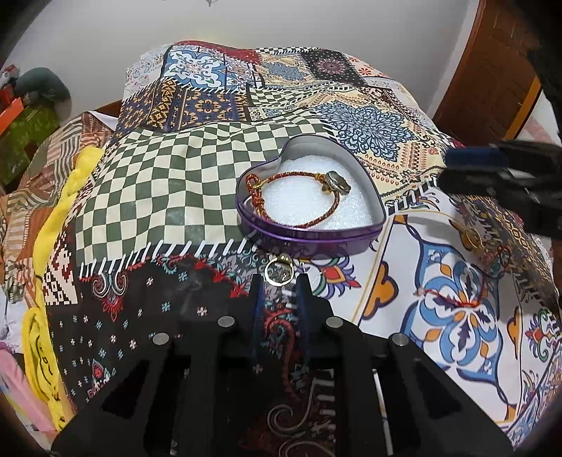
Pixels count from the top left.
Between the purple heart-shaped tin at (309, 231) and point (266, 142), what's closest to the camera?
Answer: The purple heart-shaped tin at (309, 231).
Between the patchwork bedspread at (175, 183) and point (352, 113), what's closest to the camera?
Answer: The patchwork bedspread at (175, 183).
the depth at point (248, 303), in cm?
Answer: 9.3 cm.
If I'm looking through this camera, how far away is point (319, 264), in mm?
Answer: 146 mm.
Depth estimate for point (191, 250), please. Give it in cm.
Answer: 13.8 cm.
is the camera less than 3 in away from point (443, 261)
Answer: No.
